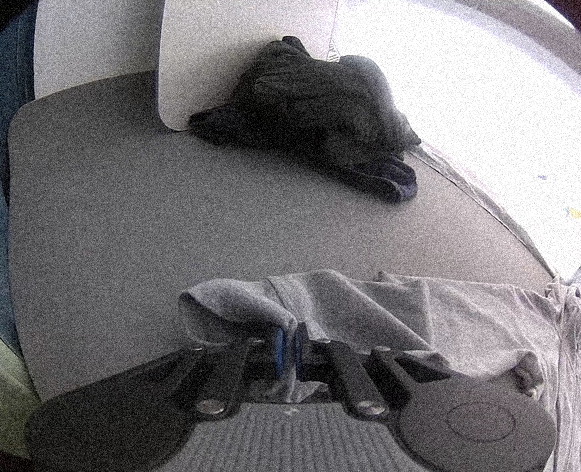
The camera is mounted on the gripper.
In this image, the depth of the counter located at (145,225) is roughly 24.1 cm.
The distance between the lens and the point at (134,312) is 18.4 cm.
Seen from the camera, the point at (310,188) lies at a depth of 34.7 cm.
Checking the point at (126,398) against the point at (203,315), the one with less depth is the point at (126,398).
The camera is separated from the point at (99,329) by 16.6 cm.
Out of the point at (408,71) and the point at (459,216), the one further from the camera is the point at (408,71).
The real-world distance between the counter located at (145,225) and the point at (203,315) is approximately 14.2 cm.
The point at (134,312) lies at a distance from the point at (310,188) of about 25.9 cm.
